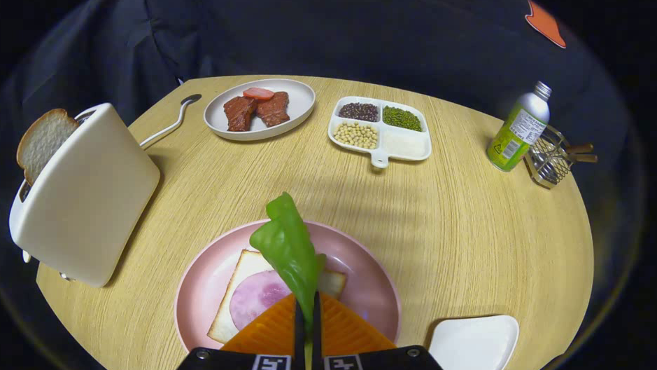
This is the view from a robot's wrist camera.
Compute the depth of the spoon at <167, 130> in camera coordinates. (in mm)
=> Roughly 377 millimeters from the viewpoint.
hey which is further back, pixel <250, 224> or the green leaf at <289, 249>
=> I think pixel <250, 224>.
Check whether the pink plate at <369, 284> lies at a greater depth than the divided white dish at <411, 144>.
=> No.
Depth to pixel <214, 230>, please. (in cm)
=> It's 24.4 centimeters away.
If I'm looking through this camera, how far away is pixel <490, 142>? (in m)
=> Depth: 0.367 meters.
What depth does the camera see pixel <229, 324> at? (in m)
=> Estimated at 0.150 meters.
